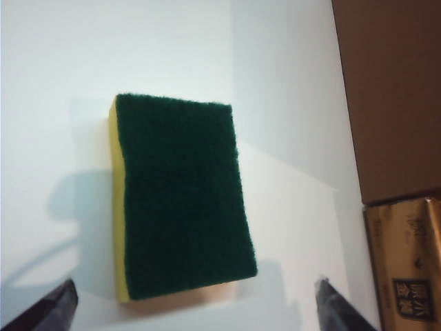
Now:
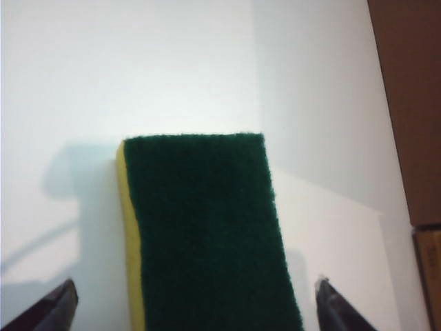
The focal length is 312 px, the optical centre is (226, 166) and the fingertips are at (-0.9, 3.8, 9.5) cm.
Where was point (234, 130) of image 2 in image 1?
[207, 100]
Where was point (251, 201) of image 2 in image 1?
[218, 155]
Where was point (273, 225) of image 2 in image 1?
[235, 176]
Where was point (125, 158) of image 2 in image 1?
[117, 109]
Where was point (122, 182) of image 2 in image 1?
[113, 130]
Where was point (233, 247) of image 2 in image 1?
[201, 190]
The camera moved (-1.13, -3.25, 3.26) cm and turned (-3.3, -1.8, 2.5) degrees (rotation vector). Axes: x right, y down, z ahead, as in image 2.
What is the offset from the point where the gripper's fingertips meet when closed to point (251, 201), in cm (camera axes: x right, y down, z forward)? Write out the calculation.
Same point in image 1: (218, 155)
Lens distortion: small
Corrected for the turn = (218, 155) rotated by (3.3, 1.8, -2.5) degrees = (227, 137)
Disparity in y = 137 - 201 = -64 px
Pixels from centre = 137 - 166 = -29 px
Depth = (focal length * move down - pixels from centre * move ahead) / disparity = (312 * (-3.25) - (-29) * 3.26) / (-64) = (-1014 - (-94.54)) / (-64) = -919.46 / (-64) = 14.4 cm
Right of the camera = (x - centre x) * depth / focal length = (251 - 226) * 14.4 / 312 = 1.2 cm
Down from the camera = (y - centre y) * depth / focal length = (201 - 166) * 14.4 / 312 = 1.6 cm
Offset = (right, down, depth) - fingertips = (1.2, 1.6, 14.4) - (-0.9, 3.8, 9.5) = (2.1, -2.2, 4.9) cm
Would closing now pinch that exact spot? no
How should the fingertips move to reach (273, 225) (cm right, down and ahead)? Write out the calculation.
Same point in image 1: (235, 176)
Lens distortion: small
Corrected for the turn = (235, 176) rotated by (3.3, 1.8, -2.5) degrees = (245, 157)
Disparity in y = 157 - 225 = -68 px
Pixels from centre = 157 - 166 = -9 px
Depth = (focal length * move down - pixels from centre * move ahead) / disparity = (312 * (-3.25) - (-9) * 3.26) / (-68) = (-1014 - (-29.34)) / (-68) = -984.66 / (-68) = 14.5 cm
Right of the camera = (x - centre x) * depth / focal length = (273 - 226) * 14.5 / 312 = 2.2 cm
Down from the camera = (y - centre y) * depth / focal length = (225 - 166) * 14.5 / 312 = 2.7 cm
Offset = (right, down, depth) - fingertips = (2.2, 2.7, 14.5) - (-0.9, 3.8, 9.5) = (3.1, -1.1, 5.0) cm
Would closing now pinch that exact spot? no
